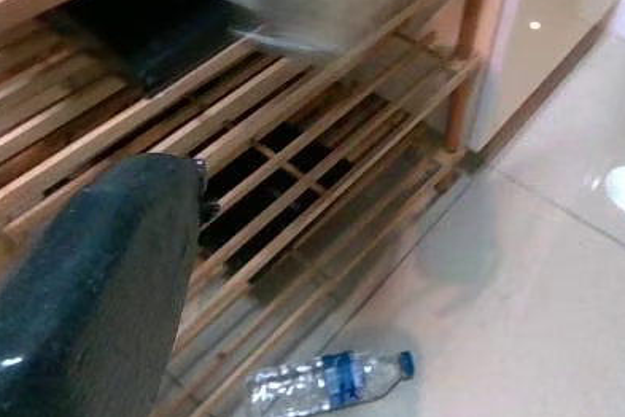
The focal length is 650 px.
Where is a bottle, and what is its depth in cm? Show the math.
Position in the image: (326, 382)
Endpoints: (243, 403), (415, 360)
Span in the image = √((415 - 243)² + (403 - 360)²) = 177 px
Actual span ≈ 21.4 cm
Depth = focal length · actual span / span in the image = 650 · 21.4 / 177 = 78.6 cm
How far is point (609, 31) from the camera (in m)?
1.279
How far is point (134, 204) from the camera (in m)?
0.074
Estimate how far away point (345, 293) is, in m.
0.901
